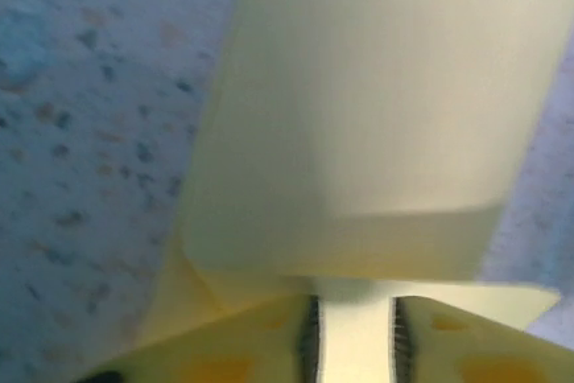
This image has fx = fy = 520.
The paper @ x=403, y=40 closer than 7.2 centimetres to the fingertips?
yep
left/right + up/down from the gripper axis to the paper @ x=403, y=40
right by 0.8 centimetres and up by 4.4 centimetres
